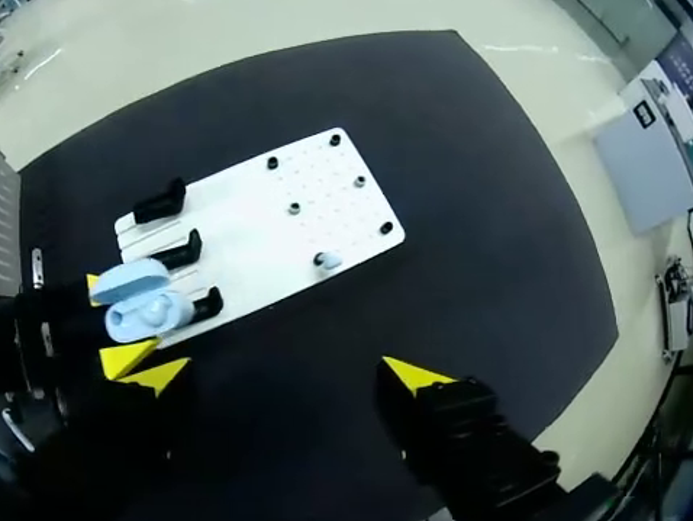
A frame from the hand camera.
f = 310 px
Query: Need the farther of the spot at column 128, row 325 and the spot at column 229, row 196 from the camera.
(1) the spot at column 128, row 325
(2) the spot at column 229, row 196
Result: 2
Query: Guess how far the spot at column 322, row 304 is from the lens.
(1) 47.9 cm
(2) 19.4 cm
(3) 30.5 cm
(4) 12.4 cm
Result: 3
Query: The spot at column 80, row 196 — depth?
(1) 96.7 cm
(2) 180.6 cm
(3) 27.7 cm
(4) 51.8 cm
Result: 3
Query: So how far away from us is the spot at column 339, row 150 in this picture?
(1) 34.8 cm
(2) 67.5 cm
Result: 1
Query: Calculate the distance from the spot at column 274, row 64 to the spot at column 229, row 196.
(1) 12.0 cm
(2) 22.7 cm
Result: 2
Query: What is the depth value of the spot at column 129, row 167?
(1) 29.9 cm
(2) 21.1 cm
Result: 1
